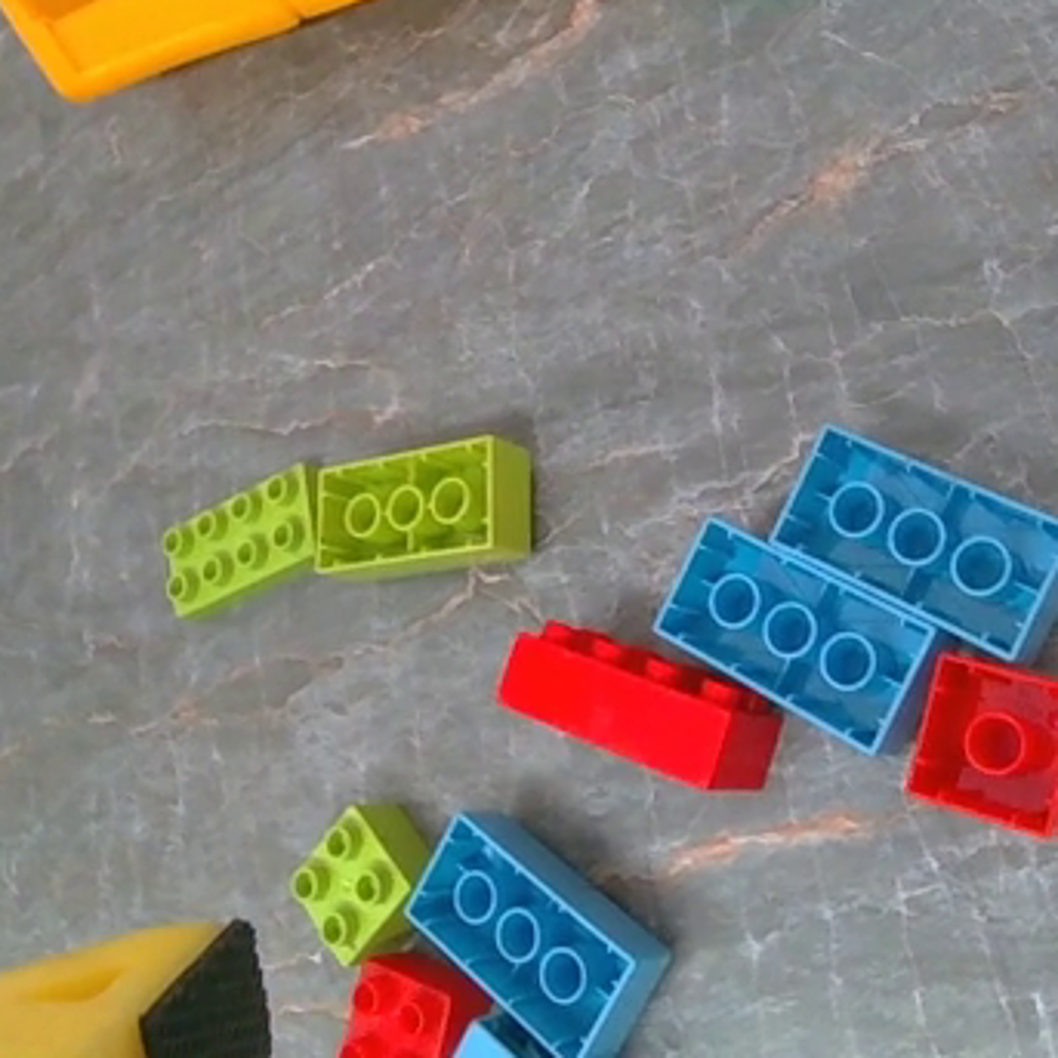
Estimate the distance that separates the blue brick at (566, 963) and the red lego at (695, 726).
a) 3 centimetres b) 7 centimetres
b
Of the red lego at (695, 726) and the small green brick at (353, 886), which has the smaller depth?
a) the small green brick b) the red lego
b
how big is the blue brick at (566, 963) lengthwise
a) 7 centimetres b) 13 centimetres
a
Please tell me how long the red lego at (695, 726) is.
a) 15 centimetres b) 7 centimetres
b
I need the width of the small green brick at (353, 886).
a) 4 centimetres b) 5 centimetres
a
I'd like to know the width of the blue brick at (566, 963).
a) 4 centimetres b) 8 centimetres
a
